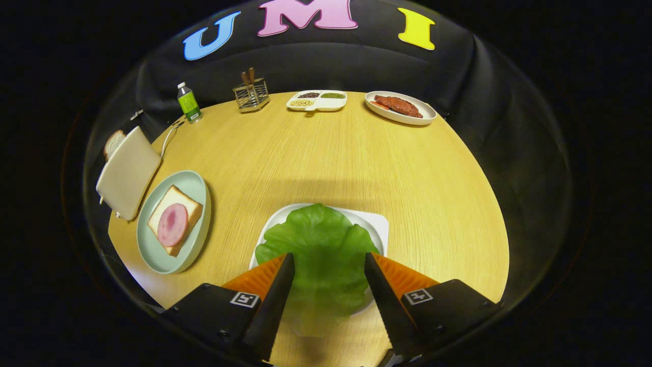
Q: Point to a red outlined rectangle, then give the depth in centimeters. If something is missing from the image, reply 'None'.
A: None
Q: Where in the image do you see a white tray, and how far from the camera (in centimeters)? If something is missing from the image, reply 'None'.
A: (376, 224), 18.7 cm
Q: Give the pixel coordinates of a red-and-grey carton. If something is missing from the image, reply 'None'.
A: None
